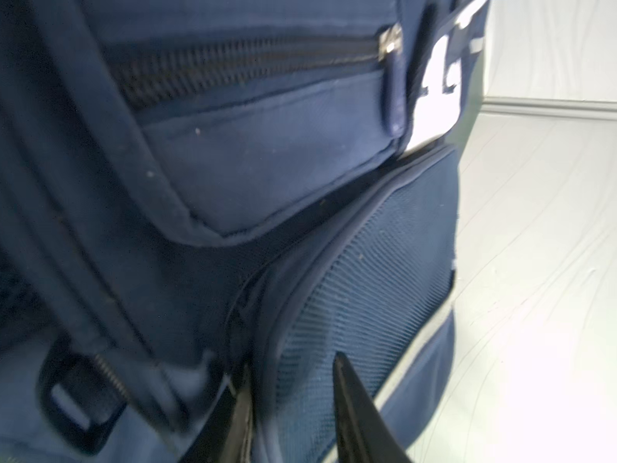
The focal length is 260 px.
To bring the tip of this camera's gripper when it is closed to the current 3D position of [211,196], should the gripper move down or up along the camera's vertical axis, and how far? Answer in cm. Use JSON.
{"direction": "up", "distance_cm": 5.6}

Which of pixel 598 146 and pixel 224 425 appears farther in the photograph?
pixel 598 146

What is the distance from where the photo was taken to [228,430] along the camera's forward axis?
6.2 centimetres

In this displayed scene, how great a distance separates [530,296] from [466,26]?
2.204ft

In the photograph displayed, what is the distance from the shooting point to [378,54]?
9.1cm

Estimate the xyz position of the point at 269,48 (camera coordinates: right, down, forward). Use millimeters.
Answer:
(-9, -40, 59)

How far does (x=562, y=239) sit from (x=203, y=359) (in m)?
0.81

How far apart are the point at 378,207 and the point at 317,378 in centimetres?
6.5

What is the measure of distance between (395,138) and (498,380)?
0.75 m

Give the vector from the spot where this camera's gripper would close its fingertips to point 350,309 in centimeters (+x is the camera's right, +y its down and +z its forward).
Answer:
(2.2, -2.0, 1.0)

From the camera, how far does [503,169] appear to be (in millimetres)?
696

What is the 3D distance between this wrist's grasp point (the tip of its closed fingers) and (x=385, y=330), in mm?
59

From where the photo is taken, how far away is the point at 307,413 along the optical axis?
0.305 feet

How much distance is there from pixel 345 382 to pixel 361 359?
45mm

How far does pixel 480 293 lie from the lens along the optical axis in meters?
0.68

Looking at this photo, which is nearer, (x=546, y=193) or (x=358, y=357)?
(x=358, y=357)

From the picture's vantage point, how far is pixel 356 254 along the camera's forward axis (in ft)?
0.33

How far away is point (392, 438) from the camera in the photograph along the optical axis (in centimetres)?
6.2

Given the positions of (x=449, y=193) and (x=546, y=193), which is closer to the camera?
(x=449, y=193)

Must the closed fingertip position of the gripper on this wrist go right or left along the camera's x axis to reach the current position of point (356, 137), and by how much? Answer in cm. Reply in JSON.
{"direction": "right", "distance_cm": 2.3}

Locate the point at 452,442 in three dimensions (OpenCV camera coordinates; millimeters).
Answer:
(348, 481, 665)

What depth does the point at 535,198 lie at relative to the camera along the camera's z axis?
2.153 ft

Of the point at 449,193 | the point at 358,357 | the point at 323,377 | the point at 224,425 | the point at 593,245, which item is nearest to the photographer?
the point at 224,425

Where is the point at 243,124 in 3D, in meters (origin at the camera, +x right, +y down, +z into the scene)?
(-0.015, -0.023, 0.059)

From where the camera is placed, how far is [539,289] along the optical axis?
62.6 cm

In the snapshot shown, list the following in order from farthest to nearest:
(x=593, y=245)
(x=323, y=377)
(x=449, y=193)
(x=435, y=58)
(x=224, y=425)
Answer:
(x=593, y=245) → (x=449, y=193) → (x=435, y=58) → (x=323, y=377) → (x=224, y=425)

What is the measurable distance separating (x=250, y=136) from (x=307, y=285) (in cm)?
4.5
